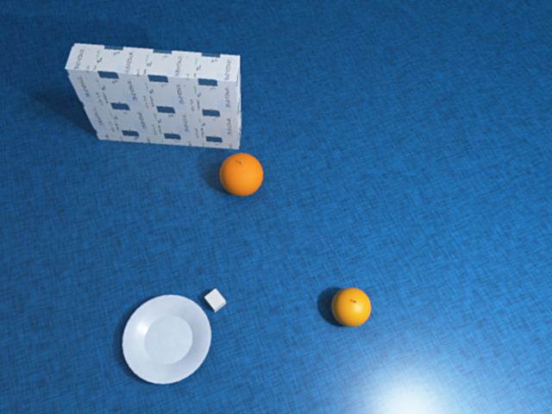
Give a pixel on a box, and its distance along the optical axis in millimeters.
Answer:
(159, 95), 815 millimeters

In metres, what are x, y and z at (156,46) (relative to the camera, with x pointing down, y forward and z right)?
(-0.369, 1.069, -0.274)

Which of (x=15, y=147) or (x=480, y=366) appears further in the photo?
(x=15, y=147)

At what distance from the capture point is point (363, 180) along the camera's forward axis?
3.066ft

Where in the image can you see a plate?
(166, 339)

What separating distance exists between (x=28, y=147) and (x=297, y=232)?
559 millimetres

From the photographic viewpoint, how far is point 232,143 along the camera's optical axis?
0.94m

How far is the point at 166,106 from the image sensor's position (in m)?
0.84

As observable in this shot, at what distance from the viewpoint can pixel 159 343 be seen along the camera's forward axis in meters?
0.77

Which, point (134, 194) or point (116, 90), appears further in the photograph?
point (134, 194)

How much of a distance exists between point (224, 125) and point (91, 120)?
254 mm

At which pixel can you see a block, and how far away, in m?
(215,300), 0.790 m

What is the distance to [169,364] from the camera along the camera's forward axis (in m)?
0.75

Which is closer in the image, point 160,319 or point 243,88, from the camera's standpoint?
point 160,319

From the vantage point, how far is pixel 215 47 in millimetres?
1076

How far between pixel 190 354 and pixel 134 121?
0.44 meters

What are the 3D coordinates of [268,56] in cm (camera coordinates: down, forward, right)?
(-34.6, 107.2, -1.7)

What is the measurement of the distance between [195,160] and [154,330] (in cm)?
34.0

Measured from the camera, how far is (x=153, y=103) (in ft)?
2.74

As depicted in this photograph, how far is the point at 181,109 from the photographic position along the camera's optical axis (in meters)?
0.84
